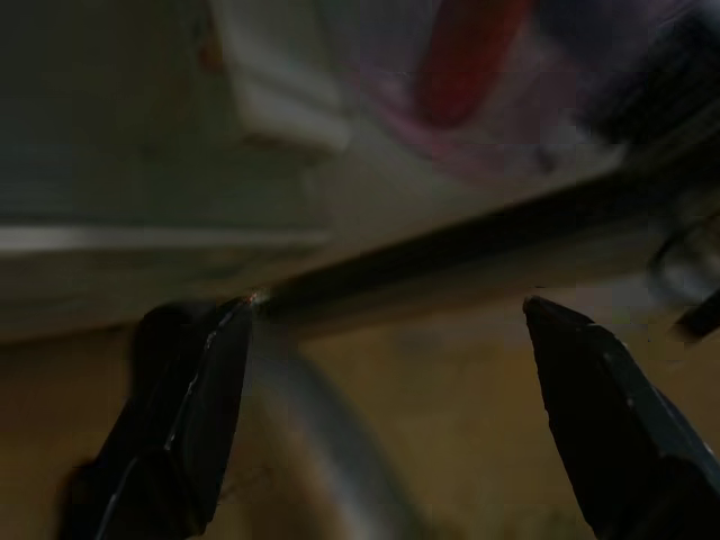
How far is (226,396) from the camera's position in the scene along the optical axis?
88mm

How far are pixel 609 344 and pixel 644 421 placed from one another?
16 millimetres

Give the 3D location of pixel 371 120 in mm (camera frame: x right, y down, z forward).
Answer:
(9, -149, 453)

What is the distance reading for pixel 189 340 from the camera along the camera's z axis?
0.271 feet

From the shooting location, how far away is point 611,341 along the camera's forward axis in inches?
3.19

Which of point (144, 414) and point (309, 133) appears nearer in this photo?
point (144, 414)

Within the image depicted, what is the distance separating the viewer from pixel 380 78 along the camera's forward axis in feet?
1.451

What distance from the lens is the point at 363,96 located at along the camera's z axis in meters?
0.453

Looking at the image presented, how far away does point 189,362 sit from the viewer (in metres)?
0.077

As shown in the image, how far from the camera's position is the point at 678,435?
0.065 m

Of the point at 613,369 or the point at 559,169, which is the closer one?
the point at 613,369

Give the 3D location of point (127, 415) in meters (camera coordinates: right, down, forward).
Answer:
(-0.037, 0.023, 0.069)

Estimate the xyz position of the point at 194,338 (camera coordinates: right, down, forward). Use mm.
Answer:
(-32, 13, 83)

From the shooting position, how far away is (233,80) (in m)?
0.336

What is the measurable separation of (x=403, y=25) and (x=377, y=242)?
20.8cm

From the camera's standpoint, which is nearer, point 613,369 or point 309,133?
point 613,369

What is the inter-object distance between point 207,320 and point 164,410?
23 mm

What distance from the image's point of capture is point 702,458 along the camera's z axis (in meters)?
0.062

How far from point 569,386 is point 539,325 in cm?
1.7

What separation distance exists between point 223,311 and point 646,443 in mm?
78
